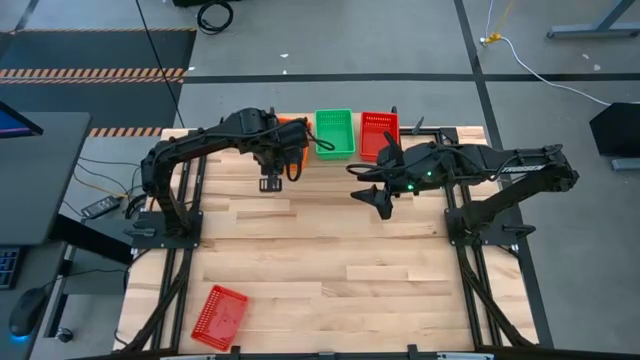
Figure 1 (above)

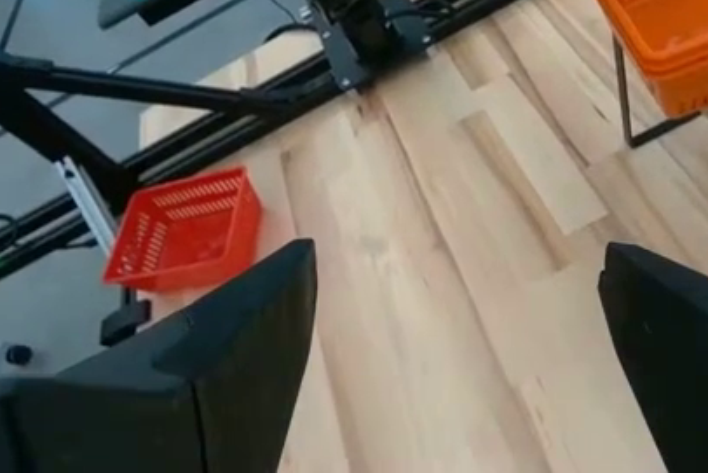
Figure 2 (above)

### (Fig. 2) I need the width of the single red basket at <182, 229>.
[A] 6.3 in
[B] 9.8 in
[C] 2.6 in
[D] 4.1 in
[A]

